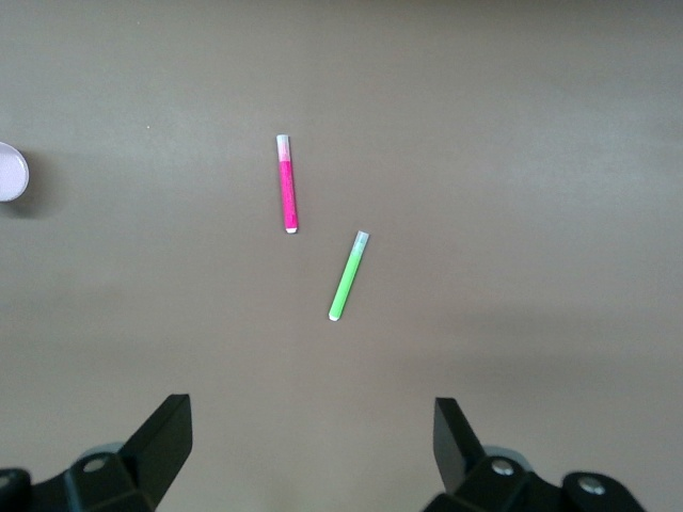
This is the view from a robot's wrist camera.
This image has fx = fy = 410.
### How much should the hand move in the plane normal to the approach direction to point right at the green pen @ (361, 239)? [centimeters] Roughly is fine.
4 centimeters right; 4 centimeters up.

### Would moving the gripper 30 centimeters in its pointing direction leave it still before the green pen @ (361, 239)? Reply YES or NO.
YES.

